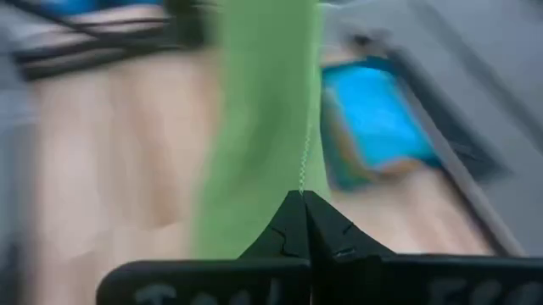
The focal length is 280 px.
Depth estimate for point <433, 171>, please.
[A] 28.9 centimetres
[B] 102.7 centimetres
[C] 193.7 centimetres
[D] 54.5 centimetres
D
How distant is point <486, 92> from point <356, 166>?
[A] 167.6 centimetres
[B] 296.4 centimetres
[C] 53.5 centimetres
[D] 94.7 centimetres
D
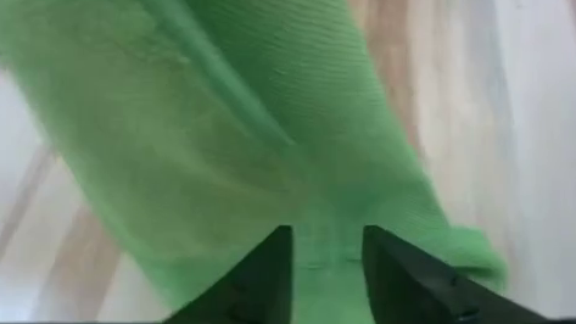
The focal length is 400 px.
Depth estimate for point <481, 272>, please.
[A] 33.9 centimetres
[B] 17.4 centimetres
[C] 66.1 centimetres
B
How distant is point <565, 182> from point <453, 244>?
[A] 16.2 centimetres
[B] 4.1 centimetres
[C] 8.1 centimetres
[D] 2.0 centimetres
C
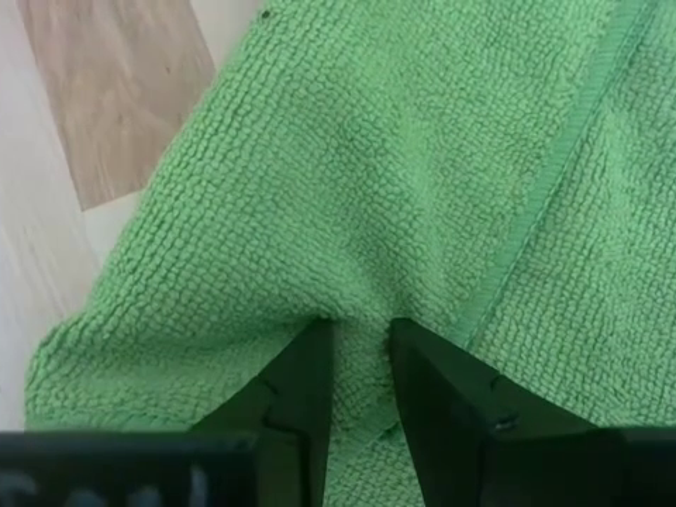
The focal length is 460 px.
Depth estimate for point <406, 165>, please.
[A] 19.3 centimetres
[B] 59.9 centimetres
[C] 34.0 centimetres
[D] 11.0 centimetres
D
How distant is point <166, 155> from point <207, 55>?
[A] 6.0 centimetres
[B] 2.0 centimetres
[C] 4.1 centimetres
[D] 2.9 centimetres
C
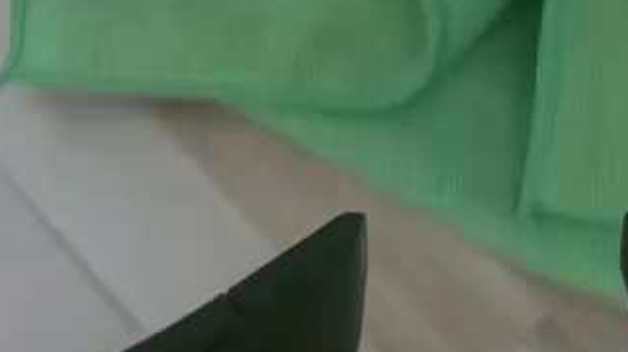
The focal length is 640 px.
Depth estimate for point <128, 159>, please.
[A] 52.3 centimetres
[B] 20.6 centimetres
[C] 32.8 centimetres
B
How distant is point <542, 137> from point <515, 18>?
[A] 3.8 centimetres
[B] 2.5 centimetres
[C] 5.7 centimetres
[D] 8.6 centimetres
A
